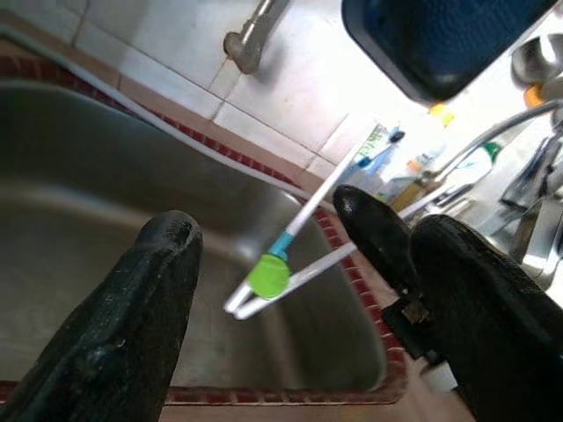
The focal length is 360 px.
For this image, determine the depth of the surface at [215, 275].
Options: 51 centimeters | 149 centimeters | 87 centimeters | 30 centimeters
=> 51 centimeters
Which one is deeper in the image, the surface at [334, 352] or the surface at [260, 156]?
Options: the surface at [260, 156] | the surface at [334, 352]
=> the surface at [260, 156]
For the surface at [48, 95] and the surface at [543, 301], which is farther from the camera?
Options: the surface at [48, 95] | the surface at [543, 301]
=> the surface at [48, 95]
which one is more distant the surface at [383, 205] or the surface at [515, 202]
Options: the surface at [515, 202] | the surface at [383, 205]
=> the surface at [515, 202]
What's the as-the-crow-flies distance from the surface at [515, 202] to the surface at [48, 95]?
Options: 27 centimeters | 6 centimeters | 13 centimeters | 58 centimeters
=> 58 centimeters
